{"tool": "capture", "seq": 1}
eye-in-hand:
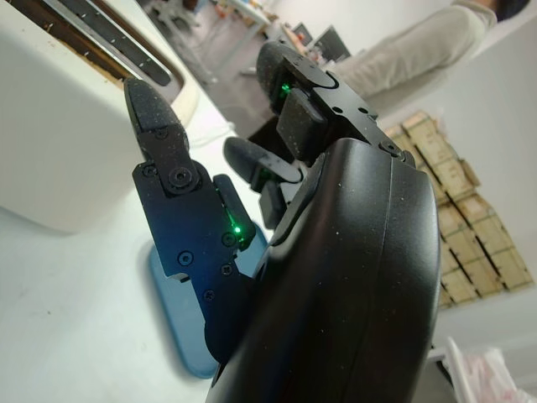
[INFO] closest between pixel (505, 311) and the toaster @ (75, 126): the toaster @ (75, 126)
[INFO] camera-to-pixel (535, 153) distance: 270 cm
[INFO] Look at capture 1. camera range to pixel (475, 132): 285 cm
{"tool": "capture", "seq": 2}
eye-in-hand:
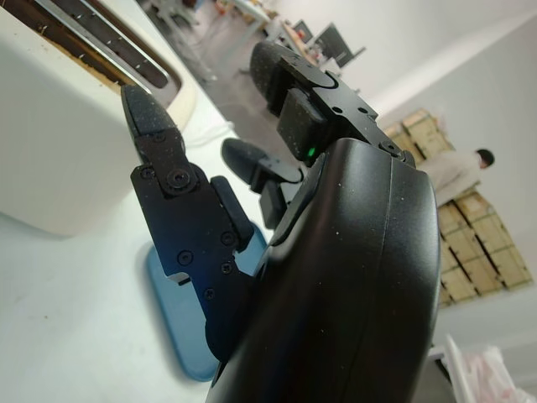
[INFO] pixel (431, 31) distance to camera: 296 cm
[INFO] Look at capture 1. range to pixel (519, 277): 296 cm
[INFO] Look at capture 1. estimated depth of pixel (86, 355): 20 cm
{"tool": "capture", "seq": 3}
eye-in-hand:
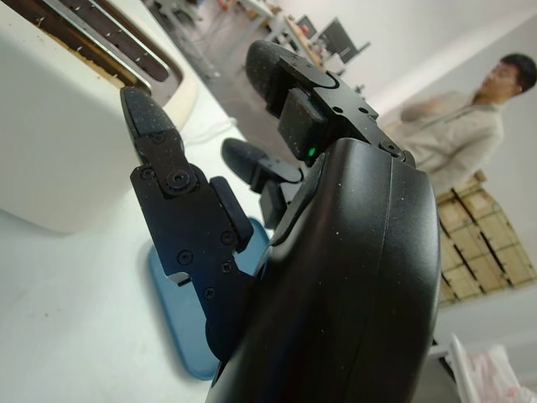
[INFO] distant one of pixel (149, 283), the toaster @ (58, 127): pixel (149, 283)
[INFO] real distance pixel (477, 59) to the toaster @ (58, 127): 372 cm
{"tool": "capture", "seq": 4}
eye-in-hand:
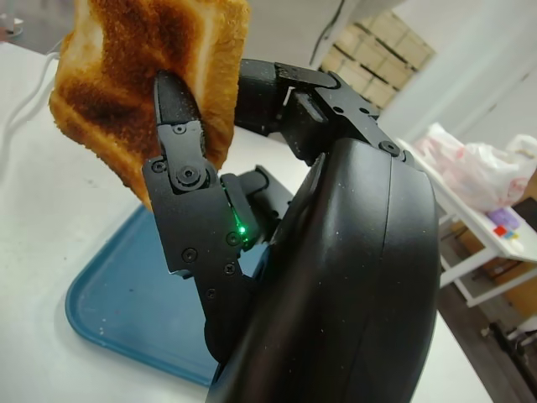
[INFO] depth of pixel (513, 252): 105 cm
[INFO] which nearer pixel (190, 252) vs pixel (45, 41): pixel (190, 252)
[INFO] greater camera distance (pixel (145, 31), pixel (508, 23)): pixel (508, 23)
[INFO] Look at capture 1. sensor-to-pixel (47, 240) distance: 22 cm
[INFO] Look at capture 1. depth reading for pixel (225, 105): 274 cm
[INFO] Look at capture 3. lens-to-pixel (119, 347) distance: 22 cm
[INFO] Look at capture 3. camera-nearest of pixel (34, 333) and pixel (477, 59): pixel (34, 333)
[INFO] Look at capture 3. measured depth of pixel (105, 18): 19 cm
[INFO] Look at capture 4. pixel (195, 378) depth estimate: 18 cm
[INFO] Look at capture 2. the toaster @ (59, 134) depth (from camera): 15 cm
